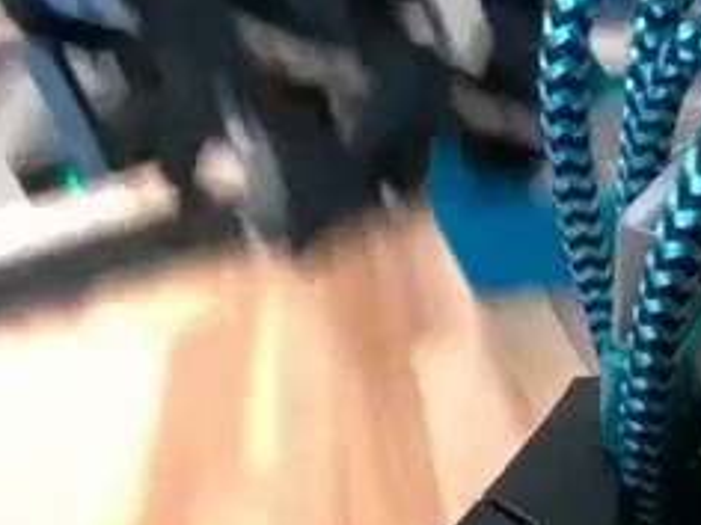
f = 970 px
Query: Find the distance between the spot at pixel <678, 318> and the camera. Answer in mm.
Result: Relative to the camera, the spot at pixel <678, 318> sits at a depth of 75 millimetres.
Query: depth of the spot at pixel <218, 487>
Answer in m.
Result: The estimated depth of the spot at pixel <218, 487> from the camera is 0.556 metres.
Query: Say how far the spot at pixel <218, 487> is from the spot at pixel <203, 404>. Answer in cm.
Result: The actual distance between the spot at pixel <218, 487> and the spot at pixel <203, 404> is close to 8.5 centimetres.
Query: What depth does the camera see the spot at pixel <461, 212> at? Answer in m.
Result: The distance from the camera to the spot at pixel <461, 212> is 0.600 metres.
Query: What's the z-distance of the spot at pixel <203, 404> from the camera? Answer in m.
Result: The camera is separated from the spot at pixel <203, 404> by 0.631 metres.
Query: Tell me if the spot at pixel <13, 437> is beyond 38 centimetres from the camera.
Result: yes
